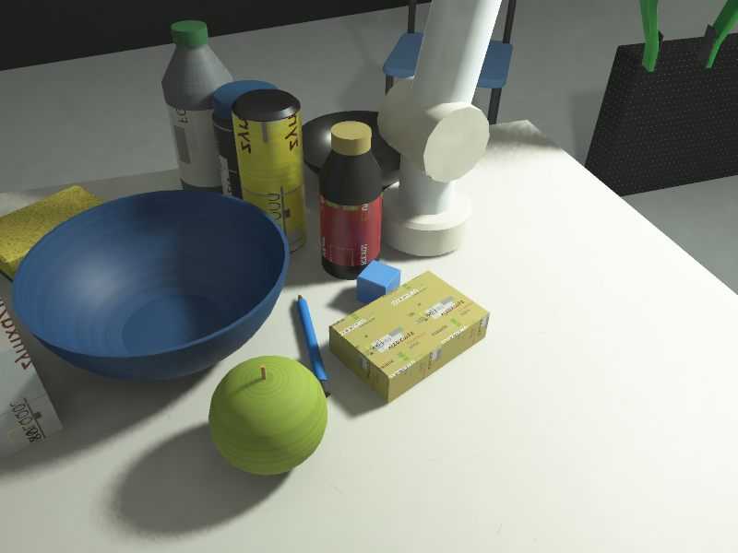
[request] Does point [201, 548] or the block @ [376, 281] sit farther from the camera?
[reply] the block @ [376, 281]
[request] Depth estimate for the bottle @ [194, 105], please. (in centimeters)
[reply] I'd say 54.4 cm.
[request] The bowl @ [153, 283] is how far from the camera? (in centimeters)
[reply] About 49.6 cm.
